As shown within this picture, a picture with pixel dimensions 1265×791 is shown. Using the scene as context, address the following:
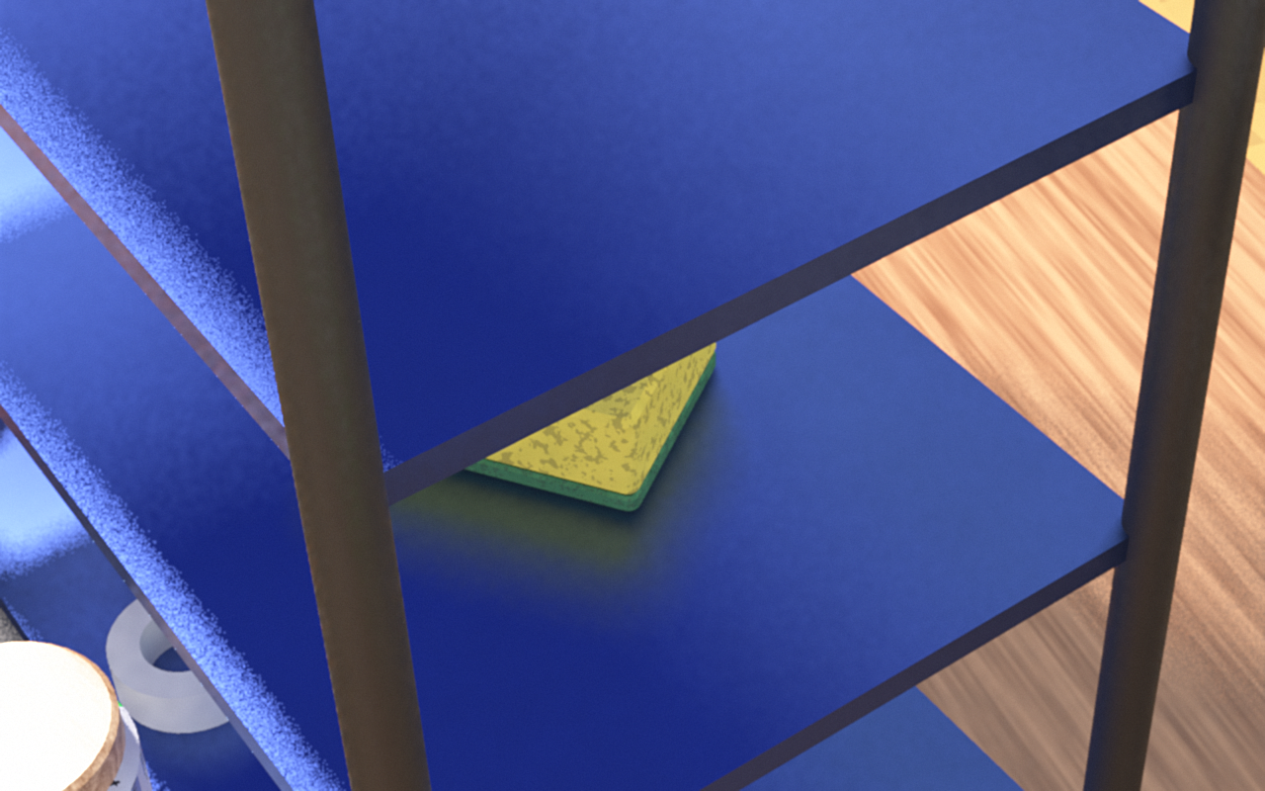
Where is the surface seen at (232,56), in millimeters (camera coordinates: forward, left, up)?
(418, 68, 57)

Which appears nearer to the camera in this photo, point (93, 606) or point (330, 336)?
point (330, 336)

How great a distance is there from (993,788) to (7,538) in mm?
387

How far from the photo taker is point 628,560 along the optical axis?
0.71 meters

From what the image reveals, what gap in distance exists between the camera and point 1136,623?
72.7 cm

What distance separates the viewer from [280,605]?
69.9 cm

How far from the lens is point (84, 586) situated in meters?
0.93

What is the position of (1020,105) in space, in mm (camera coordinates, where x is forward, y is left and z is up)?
(587, -92, 69)

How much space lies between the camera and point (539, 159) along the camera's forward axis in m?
0.58

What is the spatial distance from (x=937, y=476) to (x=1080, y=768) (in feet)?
0.61

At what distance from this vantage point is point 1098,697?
761 millimetres

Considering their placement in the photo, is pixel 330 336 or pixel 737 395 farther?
pixel 737 395

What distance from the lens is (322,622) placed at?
20.49 inches

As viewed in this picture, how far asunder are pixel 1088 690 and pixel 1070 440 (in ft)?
0.42

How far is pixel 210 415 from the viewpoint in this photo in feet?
2.48

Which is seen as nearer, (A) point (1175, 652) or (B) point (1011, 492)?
(B) point (1011, 492)

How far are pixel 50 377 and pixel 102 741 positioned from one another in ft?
0.41

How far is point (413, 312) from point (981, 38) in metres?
0.17

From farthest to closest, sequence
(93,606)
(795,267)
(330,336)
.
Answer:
1. (93,606)
2. (795,267)
3. (330,336)

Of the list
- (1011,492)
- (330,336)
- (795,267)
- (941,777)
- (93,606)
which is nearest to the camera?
(330,336)

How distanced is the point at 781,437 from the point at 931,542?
6.1 centimetres

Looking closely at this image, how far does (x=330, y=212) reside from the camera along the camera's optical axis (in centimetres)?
44.4

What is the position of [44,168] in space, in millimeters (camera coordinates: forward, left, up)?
(593, 141, 54)
